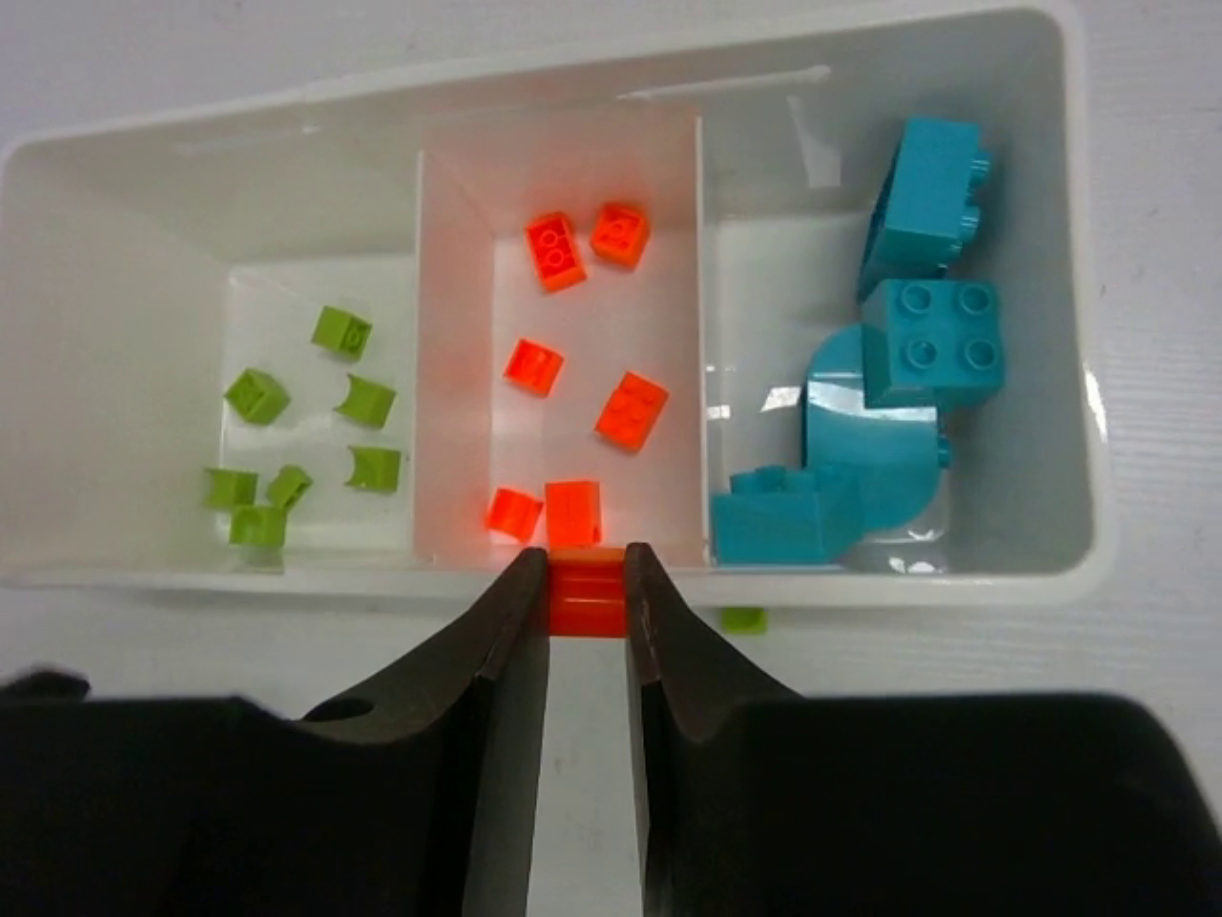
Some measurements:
The physical width of the green lego at x=256, y=396 comes out to 2 centimeters.
Side to side, the width of the small orange-red plastic brick at x=621, y=230 is about 2 centimeters.
The small orange-red lego at x=634, y=405 has a depth from the camera of 26 centimeters.
The z-distance from the camera to the small orange-red plastic brick at x=621, y=230 is 27 centimeters.
From where the picture was taken, the green lego at x=256, y=396 is about 30 centimeters away.
